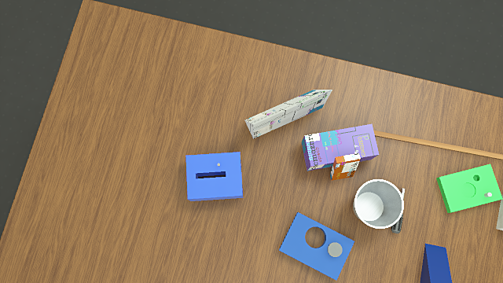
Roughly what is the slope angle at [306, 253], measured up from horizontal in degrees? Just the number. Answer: 0
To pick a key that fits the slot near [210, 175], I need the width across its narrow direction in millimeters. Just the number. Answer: 11
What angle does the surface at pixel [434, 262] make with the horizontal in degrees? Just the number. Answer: 38
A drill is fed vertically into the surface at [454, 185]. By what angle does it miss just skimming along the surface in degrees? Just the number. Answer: 90
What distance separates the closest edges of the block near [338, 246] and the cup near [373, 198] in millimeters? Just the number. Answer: 40
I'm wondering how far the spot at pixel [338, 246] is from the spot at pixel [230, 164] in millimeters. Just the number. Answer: 255
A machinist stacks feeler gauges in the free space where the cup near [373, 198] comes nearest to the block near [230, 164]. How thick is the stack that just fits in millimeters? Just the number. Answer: 206
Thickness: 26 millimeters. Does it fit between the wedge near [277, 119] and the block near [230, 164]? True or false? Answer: True
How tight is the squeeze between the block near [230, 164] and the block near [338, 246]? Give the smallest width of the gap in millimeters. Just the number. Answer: 107
